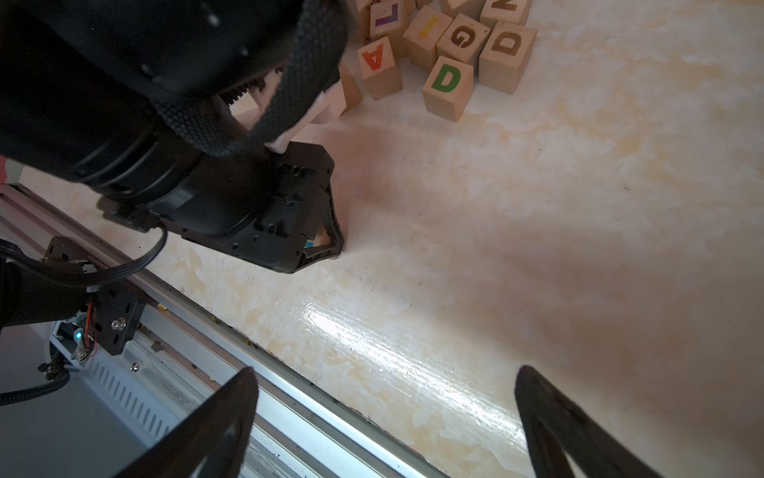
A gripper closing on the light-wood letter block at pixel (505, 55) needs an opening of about 3cm.
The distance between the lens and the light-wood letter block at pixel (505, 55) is 19cm.
